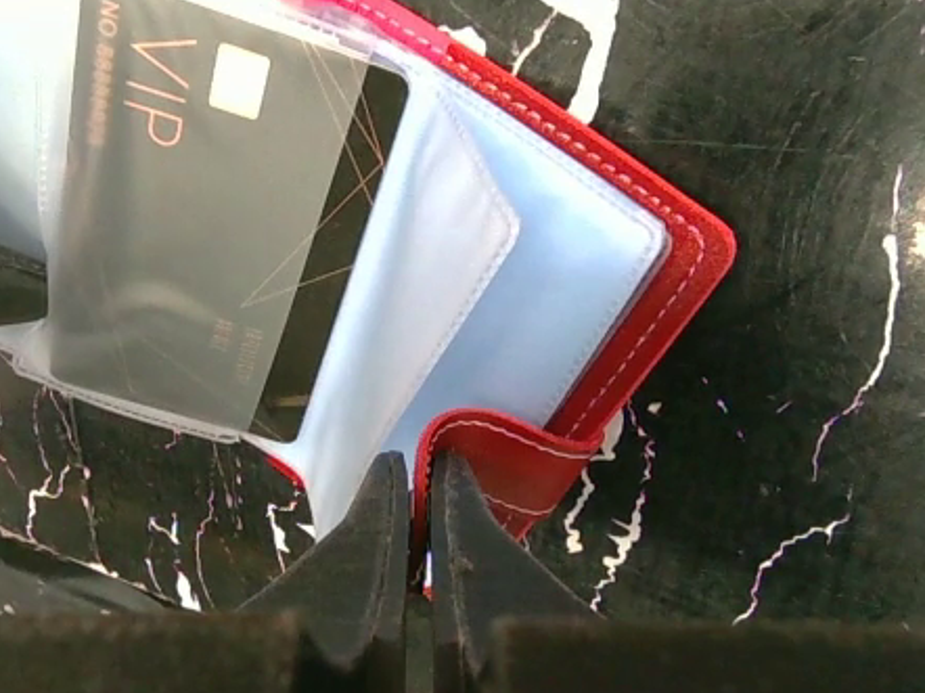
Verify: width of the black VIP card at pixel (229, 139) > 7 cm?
no
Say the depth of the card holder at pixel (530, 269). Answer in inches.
5.5 in
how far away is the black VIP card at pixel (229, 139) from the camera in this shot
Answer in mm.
142 mm
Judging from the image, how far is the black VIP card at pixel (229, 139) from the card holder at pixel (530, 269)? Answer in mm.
57 mm
